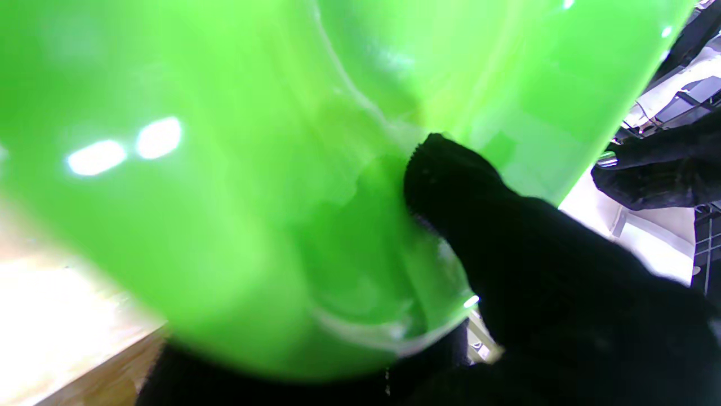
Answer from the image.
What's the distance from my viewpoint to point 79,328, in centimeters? 14.0 cm
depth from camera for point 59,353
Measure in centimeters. 14.5 cm
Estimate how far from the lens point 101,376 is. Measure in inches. 7.7 in
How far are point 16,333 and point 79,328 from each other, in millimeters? 27 mm
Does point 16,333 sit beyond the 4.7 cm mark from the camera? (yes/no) yes
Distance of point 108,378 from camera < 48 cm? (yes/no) yes
